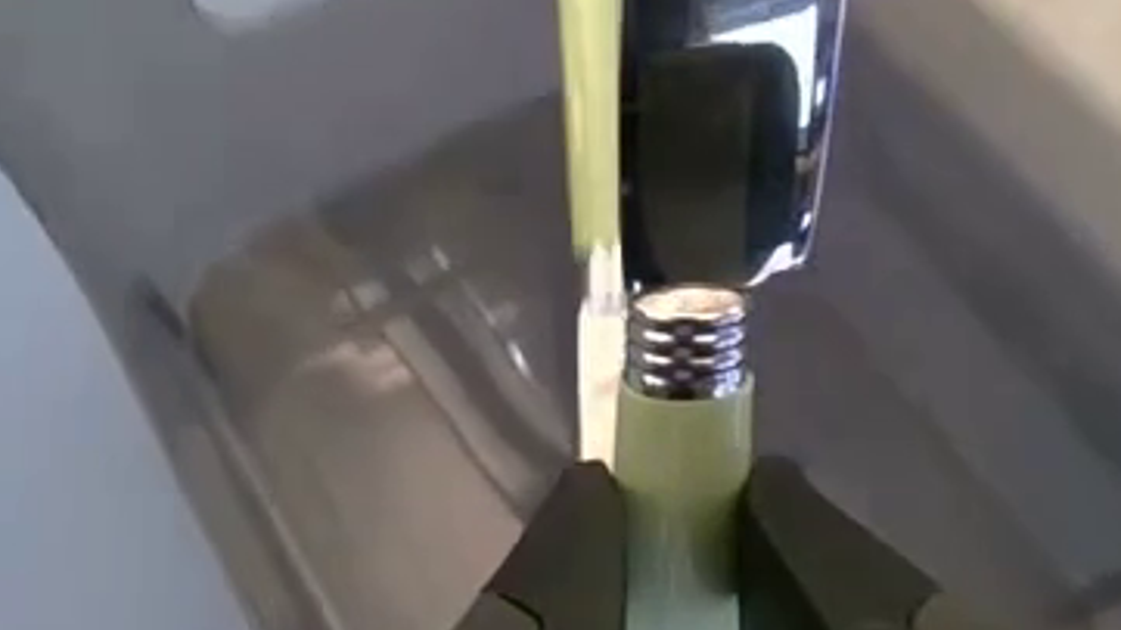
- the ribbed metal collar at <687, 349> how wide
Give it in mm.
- 11 mm
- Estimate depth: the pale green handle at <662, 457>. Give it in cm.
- 9.5 cm
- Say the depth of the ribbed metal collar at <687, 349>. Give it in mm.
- 96 mm
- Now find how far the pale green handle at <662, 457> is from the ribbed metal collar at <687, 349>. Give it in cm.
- 1.1 cm
